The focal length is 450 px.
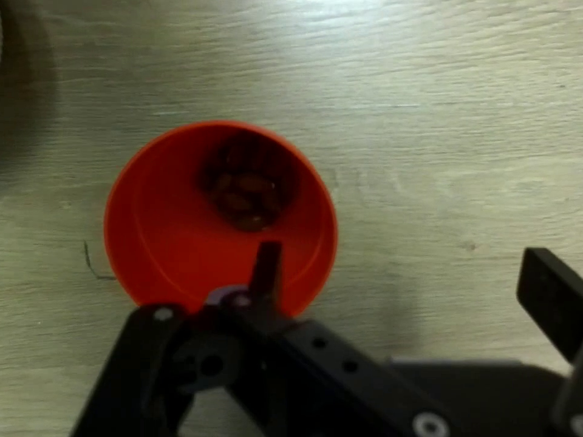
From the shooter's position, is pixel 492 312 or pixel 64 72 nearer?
pixel 64 72

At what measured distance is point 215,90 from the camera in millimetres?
277

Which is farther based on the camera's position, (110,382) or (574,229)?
(574,229)

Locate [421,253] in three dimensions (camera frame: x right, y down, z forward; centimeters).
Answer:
(8.9, 2.4, 30.2)

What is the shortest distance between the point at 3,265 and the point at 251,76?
0.672 feet

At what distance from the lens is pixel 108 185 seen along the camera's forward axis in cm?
29.0

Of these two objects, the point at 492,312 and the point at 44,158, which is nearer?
the point at 44,158

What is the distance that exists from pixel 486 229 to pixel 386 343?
0.348 feet

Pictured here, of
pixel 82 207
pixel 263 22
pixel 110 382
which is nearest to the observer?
pixel 110 382

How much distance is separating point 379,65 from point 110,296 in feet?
0.767

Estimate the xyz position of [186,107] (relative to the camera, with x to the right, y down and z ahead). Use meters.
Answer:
(-0.065, -0.069, 0.280)

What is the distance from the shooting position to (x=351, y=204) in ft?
0.968

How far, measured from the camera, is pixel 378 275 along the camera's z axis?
0.998ft

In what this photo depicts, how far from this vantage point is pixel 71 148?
28.4 cm

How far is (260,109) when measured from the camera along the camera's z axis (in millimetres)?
280

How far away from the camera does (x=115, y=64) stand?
273 mm

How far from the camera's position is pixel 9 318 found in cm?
31.1

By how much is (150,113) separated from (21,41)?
82 millimetres

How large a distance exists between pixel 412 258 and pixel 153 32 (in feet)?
0.713

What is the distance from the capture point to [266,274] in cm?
13.3

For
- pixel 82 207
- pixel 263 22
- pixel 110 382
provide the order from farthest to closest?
pixel 82 207
pixel 263 22
pixel 110 382

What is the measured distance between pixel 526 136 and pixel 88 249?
29.7cm

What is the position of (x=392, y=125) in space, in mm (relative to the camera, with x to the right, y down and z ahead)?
(65, -59, 284)
